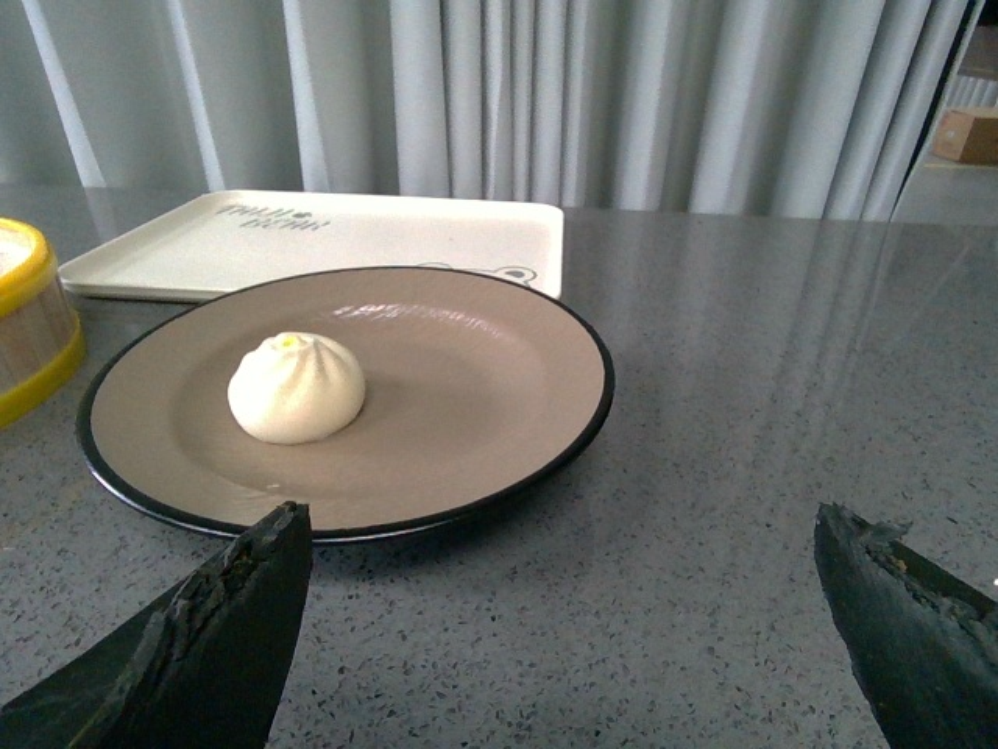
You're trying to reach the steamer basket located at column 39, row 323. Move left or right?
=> Left
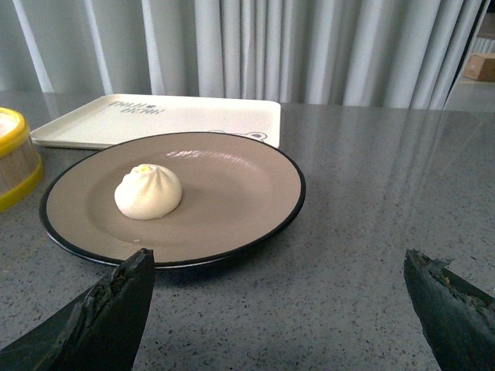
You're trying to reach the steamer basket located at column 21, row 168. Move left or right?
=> Left
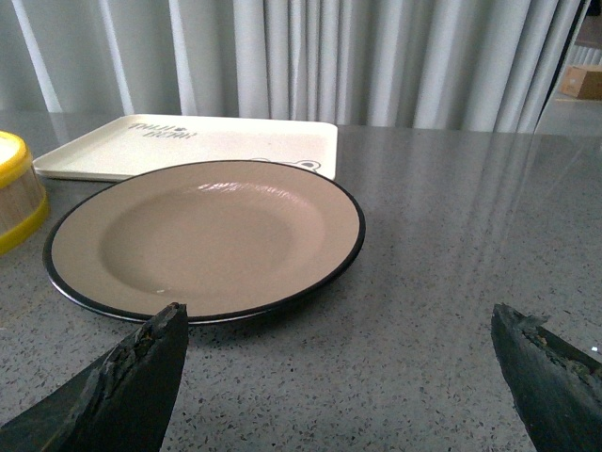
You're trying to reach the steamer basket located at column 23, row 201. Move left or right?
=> Left
